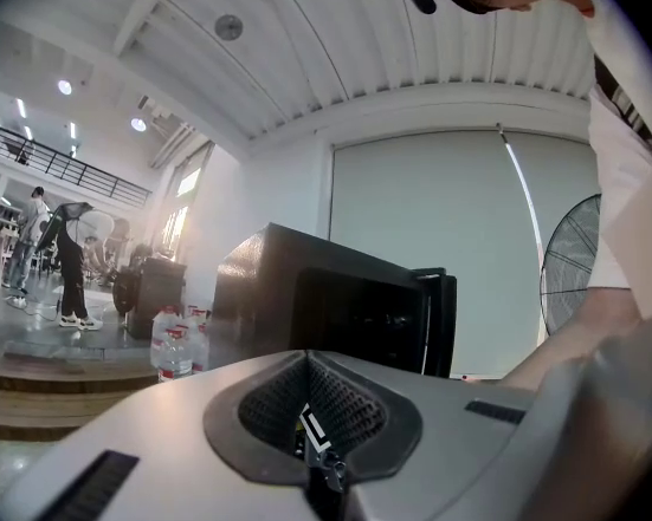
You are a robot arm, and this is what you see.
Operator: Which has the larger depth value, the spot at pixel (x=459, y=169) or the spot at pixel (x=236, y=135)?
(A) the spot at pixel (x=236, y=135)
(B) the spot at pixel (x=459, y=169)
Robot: (A)
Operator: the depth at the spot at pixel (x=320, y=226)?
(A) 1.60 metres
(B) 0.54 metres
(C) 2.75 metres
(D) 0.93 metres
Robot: (A)
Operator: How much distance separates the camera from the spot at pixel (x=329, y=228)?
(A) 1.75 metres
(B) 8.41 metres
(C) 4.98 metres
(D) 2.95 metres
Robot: (A)
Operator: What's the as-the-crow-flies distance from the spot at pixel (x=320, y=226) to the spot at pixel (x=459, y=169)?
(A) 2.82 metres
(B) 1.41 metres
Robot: (B)
